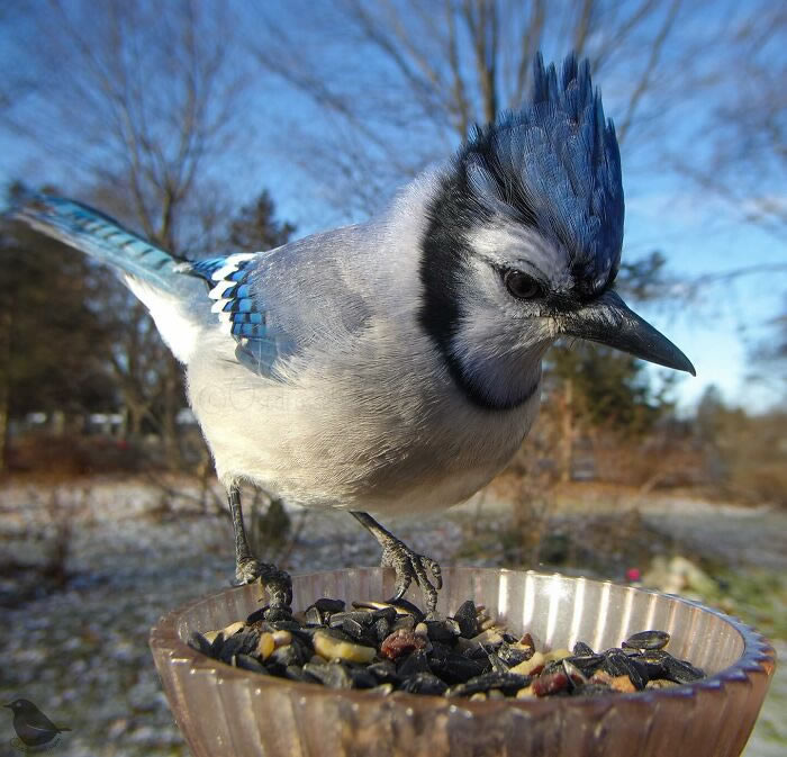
**Depth estimate for the black sunflower seed at pixel column 489, row 684, please.**
From the viewpoint of this photo, the black sunflower seed at pixel column 489, row 684 is 18.9 cm away.

**Checking: how far is the blue jay at pixel column 398, row 321 from my camera right now?**
Along the camera's viewing axis, the blue jay at pixel column 398, row 321 is 23.8 cm out.

**Can you estimate how long the black sunflower seed at pixel column 489, row 684 is?**
In the real world, the longest dimension of the black sunflower seed at pixel column 489, row 684 is about 1.5 cm.

